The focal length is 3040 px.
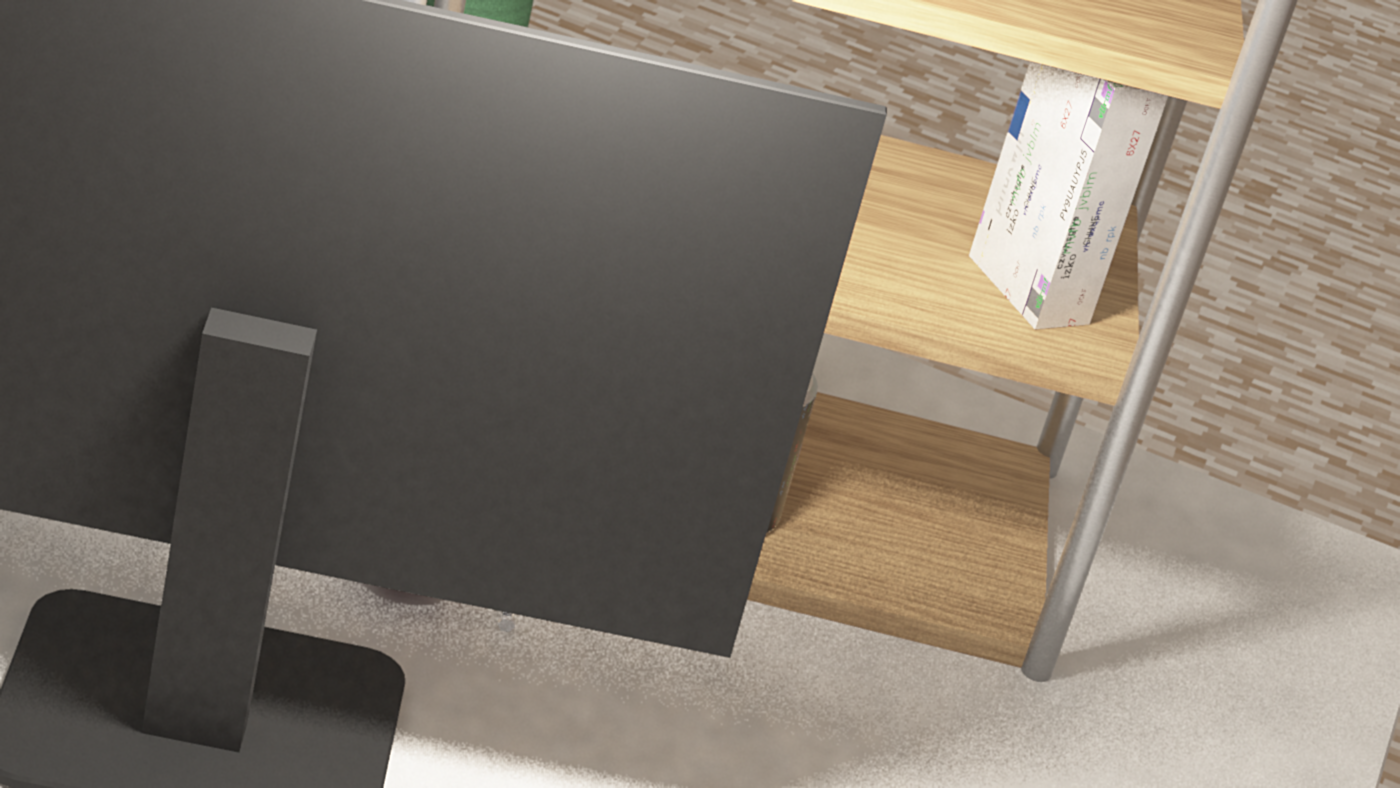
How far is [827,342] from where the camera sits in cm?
219.8

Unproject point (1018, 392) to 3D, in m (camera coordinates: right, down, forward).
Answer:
(0.352, -0.002, 3.358)

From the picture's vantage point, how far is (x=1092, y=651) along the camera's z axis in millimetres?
1958

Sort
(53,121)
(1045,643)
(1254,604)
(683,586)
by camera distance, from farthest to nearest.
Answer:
(1254,604) → (1045,643) → (683,586) → (53,121)

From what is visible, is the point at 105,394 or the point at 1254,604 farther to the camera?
the point at 1254,604

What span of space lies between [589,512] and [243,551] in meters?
0.185

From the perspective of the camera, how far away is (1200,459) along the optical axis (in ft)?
10.910

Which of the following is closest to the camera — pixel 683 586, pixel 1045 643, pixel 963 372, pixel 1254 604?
pixel 683 586

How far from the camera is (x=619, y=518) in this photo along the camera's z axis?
1621mm

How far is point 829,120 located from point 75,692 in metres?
0.555

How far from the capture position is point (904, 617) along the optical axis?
75.45 inches

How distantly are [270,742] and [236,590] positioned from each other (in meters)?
0.117

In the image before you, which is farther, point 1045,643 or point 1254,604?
point 1254,604

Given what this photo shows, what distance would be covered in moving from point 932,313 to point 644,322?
0.318m

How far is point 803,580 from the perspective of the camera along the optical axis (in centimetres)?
192.4

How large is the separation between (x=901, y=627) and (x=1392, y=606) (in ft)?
1.245

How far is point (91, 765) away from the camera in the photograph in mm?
1655

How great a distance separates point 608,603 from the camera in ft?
5.423

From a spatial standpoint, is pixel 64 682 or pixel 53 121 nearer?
pixel 53 121

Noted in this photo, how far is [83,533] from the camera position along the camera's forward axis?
72.20 inches

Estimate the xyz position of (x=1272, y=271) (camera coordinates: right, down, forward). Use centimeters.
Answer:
(70.1, -15.0, 371.6)

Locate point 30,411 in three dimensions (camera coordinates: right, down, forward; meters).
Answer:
(-0.353, 0.009, 1.602)

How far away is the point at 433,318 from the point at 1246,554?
0.754 metres
